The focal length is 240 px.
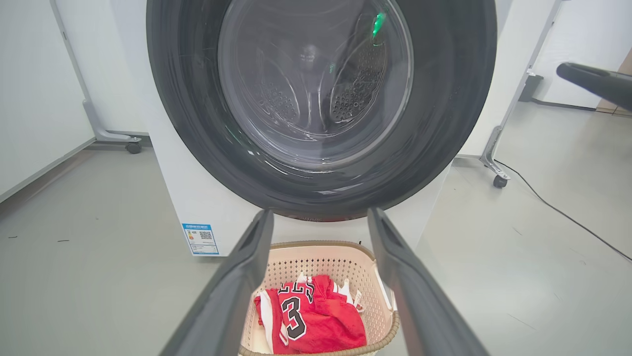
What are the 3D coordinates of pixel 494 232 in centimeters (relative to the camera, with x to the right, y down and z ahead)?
(60.4, 14.6, 80.9)

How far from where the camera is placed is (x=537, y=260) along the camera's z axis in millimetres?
709

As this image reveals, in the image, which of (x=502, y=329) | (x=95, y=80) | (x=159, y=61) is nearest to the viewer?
(x=159, y=61)

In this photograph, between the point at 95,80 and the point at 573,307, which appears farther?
the point at 95,80

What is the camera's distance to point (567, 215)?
0.913 metres

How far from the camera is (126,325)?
17.73 inches

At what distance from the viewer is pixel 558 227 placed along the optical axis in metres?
0.850

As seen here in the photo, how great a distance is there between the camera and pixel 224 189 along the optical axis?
1.656ft

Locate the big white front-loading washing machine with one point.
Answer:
[193,198]

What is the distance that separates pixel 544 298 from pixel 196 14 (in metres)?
0.967

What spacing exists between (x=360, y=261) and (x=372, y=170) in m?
0.217

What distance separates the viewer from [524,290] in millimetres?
620

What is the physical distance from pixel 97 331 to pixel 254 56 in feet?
1.895

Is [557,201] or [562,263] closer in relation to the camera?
[562,263]

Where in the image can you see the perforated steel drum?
(355, 93)

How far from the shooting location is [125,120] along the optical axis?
1015 mm

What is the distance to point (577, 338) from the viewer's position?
0.515m

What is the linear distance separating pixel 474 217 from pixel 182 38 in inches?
38.88

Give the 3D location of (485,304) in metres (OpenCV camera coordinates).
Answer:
(0.415, 0.286, 0.585)
